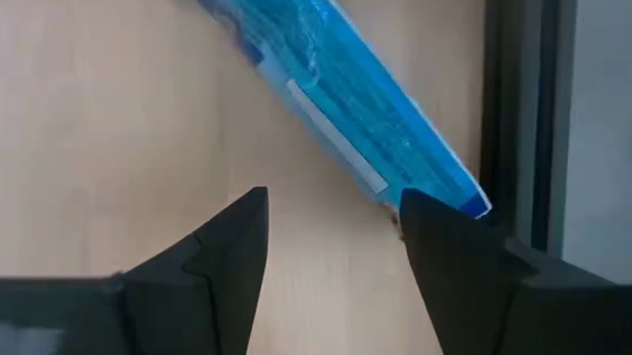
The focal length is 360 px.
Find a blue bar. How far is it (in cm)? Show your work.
Pixel: (322, 85)
Endpoints: (293, 109), (364, 40)
Size in the image = sqrt((364 - 293)^2 + (109 - 40)^2) = 99 px
True size ≈ 3.1 cm
Distance = focal length * true size / size in the image = 360 * 3.1 / 99 = 11.3 cm
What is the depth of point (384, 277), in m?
0.142
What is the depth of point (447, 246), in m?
0.077
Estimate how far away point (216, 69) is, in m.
0.128
